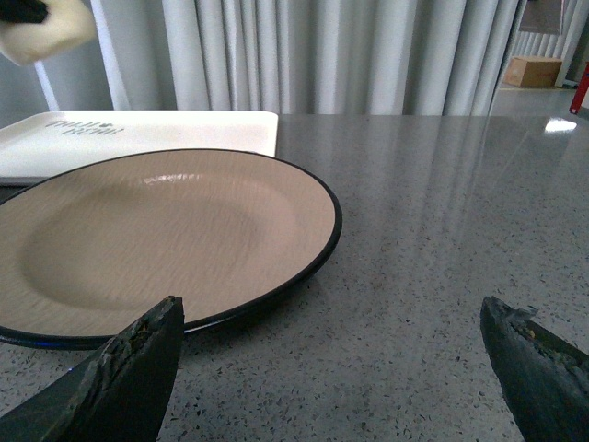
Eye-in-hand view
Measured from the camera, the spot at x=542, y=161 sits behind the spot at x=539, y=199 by 9.5 centimeters.
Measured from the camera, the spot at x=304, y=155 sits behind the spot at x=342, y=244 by 18.2 centimeters.
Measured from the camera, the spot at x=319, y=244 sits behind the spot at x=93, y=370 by 13.6 centimeters.
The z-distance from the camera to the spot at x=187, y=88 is 63.9 centimeters.
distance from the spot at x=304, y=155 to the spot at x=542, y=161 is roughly 30.4 centimeters
